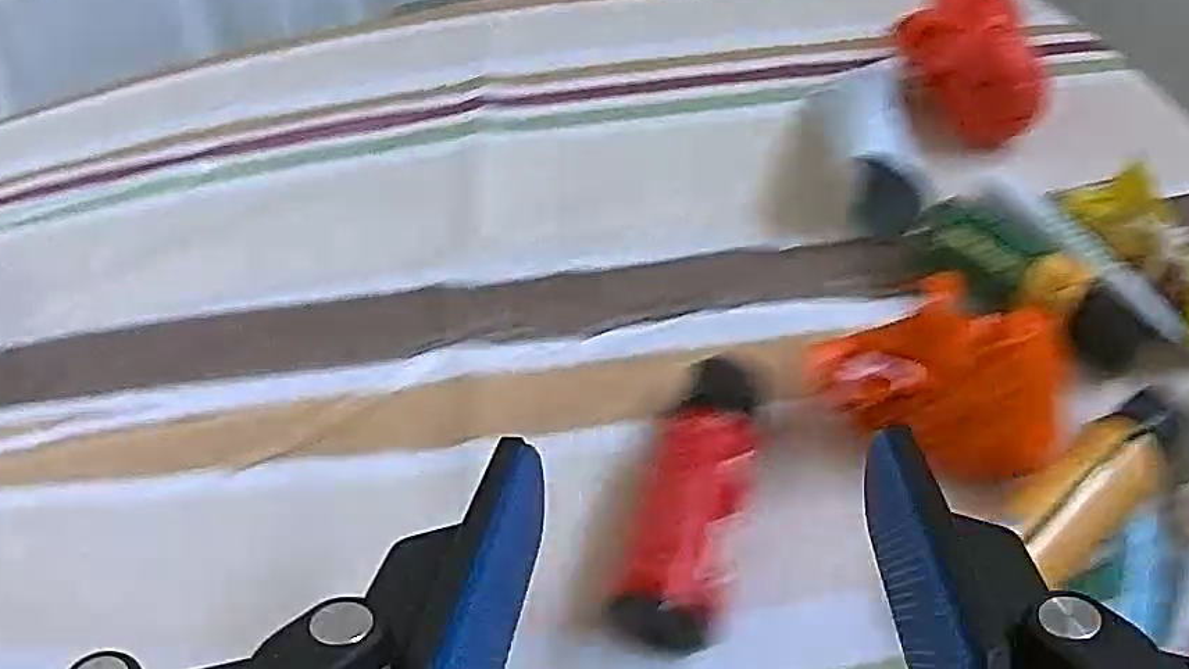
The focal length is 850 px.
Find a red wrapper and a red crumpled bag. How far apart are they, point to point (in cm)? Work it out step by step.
Red wrapper: at (682, 515), depth ≈ 16.9 cm
Red crumpled bag: at (968, 56), depth ≈ 29.1 cm
Difference across the image ≈ 15.9 cm
Depth difference = 29.1 - 16.9 = 12.2 cm
Straight-line distance = √(difference across the image² + depth difference²) = √(15.9² + 12.2²) = 20.0 cm
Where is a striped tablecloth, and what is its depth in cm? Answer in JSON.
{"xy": [134, 315], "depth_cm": 25.2}
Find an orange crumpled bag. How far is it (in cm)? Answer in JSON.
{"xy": [984, 383], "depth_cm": 18.3}
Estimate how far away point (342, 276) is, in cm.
26.5
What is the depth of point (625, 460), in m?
0.206
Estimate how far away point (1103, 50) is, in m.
0.375
